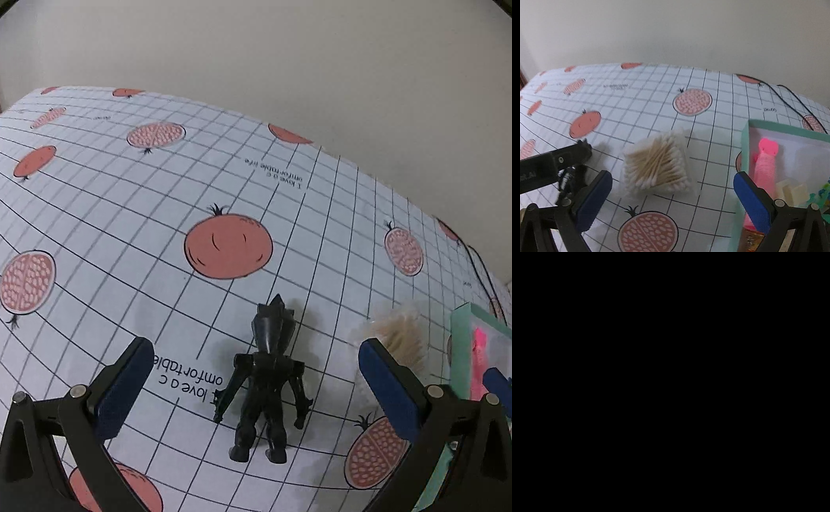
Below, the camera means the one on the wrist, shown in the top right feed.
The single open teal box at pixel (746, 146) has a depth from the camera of 6.2in.
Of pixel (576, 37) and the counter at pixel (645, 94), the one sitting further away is pixel (576, 37).
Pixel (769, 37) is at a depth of 9.9in.
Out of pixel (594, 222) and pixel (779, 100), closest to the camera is pixel (594, 222).
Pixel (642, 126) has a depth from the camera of 8.6in.
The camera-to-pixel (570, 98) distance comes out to 11.4in.
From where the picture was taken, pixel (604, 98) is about 10.6in away.
